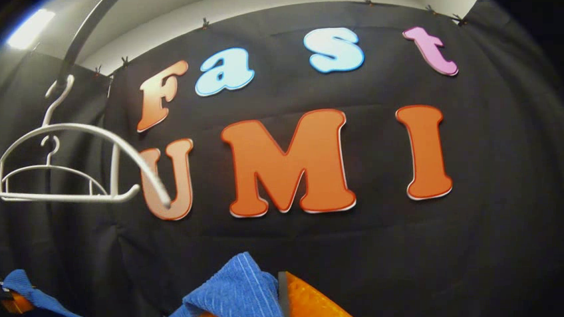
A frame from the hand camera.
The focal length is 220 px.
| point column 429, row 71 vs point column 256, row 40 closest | point column 429, row 71 |
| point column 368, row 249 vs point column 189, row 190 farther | point column 189, row 190 |
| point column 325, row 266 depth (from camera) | 22.2 inches |
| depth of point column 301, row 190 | 24.1 inches |
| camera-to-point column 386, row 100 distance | 23.1 inches |
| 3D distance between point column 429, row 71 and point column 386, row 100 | 10.2 inches |
